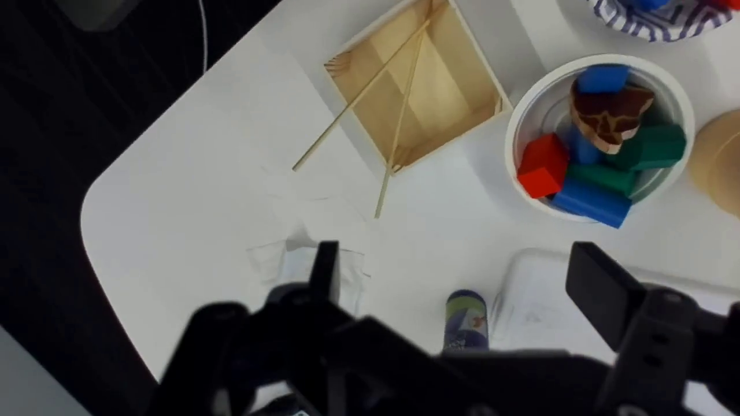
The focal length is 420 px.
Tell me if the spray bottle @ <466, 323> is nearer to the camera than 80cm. Yes
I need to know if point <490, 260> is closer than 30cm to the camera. No
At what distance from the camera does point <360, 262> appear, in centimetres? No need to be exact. 55cm
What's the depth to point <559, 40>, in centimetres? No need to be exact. 40cm
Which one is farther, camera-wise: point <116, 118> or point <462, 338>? Point <116, 118>
